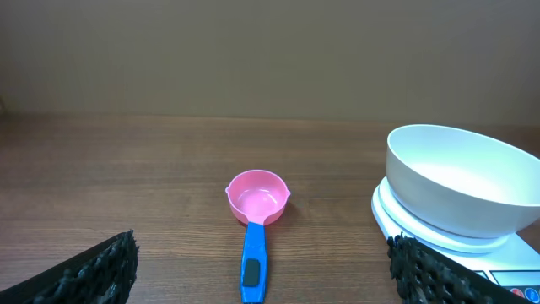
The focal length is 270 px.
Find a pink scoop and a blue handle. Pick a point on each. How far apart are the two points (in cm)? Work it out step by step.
Pink scoop: pixel (257, 191), depth ≈ 36.9 cm
Blue handle: pixel (254, 254), depth ≈ 27.4 cm
Offset across the image ≈ 5.0 cm
Depth offset = 36.9 − 27.4 = 9.5 cm
Straight-line distance = √(offset across the image² + depth offset²) = √(5.0² + 9.5²) = 10.7 cm
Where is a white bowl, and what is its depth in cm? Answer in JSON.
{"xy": [464, 177], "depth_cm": 35.7}
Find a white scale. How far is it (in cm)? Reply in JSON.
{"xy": [501, 257], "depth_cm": 28.2}
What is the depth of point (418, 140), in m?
0.369
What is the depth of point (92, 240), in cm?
30.1
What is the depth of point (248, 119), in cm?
61.4
